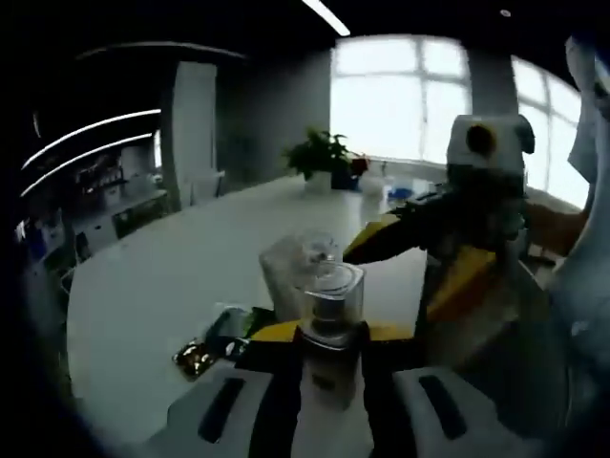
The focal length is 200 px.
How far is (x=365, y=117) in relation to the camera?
2031mm

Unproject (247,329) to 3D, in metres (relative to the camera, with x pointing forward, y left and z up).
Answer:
(0.288, 0.095, -0.159)

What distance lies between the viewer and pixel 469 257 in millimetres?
72

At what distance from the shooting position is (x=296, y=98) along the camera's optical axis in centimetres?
228.3

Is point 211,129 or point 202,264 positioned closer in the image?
point 202,264

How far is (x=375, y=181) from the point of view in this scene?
82.8cm

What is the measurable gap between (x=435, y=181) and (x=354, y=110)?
1.248 metres

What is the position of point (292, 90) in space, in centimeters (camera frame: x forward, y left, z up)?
(225.3, 21.0, 185.3)

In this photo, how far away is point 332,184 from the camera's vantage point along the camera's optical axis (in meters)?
1.193

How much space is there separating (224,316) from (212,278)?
0.137m

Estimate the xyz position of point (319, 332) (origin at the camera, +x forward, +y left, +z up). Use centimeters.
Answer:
(8.7, -0.6, -4.9)

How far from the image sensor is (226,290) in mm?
386

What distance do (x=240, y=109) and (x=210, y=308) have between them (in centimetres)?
319.8

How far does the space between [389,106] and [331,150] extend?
1.494m

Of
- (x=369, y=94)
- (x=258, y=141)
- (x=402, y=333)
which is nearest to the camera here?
(x=402, y=333)

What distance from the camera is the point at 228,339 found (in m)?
0.267

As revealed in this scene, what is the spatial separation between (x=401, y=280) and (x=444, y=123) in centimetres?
218.6

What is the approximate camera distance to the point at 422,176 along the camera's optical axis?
1.921m

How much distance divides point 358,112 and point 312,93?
2.150ft

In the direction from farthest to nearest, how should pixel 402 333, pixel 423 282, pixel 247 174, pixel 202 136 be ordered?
pixel 247 174 → pixel 202 136 → pixel 423 282 → pixel 402 333

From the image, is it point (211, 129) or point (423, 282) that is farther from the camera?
point (211, 129)

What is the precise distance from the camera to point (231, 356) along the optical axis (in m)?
0.239

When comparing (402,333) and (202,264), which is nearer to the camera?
(402,333)
